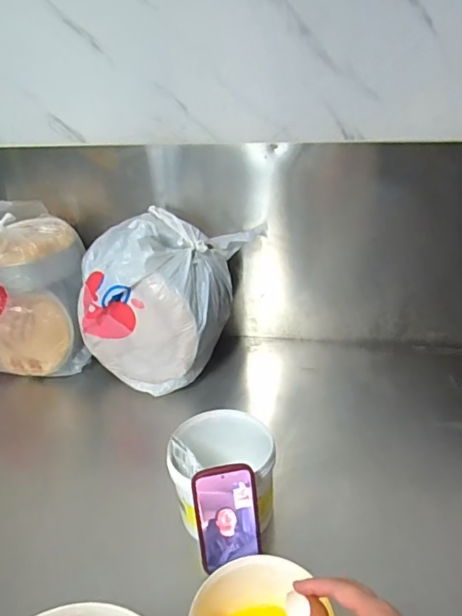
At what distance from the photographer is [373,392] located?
3.239ft

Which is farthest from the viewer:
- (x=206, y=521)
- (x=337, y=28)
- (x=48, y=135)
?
(x=48, y=135)

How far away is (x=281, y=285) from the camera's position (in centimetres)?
119.4

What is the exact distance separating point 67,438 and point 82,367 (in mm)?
191

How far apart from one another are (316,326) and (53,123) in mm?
719

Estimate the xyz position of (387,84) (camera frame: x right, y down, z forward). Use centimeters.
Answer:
(27.8, -39.8, 90.0)

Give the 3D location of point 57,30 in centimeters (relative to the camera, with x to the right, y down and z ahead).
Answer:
(-32.4, -51.7, 94.1)

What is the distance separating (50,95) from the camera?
3.278 ft

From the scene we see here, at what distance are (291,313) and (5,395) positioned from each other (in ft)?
2.298

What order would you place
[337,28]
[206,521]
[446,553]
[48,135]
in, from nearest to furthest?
[206,521], [446,553], [337,28], [48,135]

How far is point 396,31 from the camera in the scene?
84.6 centimetres

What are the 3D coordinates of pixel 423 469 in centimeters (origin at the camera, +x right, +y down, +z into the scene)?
(33.5, 28.3, 87.8)

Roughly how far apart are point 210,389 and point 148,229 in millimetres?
491

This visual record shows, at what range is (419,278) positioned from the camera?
1081 millimetres

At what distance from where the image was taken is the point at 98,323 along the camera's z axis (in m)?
0.994

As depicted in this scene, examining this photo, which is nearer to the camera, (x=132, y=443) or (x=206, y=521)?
(x=206, y=521)

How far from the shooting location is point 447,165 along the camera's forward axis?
0.963 metres

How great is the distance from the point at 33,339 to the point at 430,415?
0.809 metres

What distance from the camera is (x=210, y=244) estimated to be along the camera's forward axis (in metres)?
1.044

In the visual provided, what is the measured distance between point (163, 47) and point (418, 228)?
2.005 feet

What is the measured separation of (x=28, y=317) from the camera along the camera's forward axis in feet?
3.395

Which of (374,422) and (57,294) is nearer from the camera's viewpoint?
(374,422)

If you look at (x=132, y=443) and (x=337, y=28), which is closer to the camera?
(x=337, y=28)
